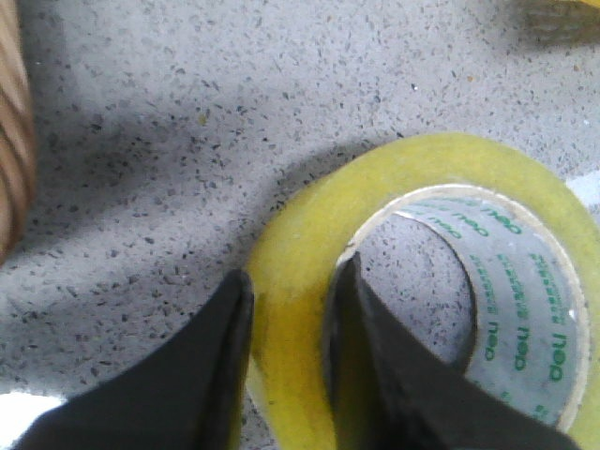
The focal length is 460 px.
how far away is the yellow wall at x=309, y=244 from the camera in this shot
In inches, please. 4.5 in
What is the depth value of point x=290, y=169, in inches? 6.5 in
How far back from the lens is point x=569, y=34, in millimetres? 212 mm
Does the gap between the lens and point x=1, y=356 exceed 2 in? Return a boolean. True
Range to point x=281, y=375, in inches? 4.3 in
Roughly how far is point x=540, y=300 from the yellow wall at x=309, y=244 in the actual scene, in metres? 0.083 m
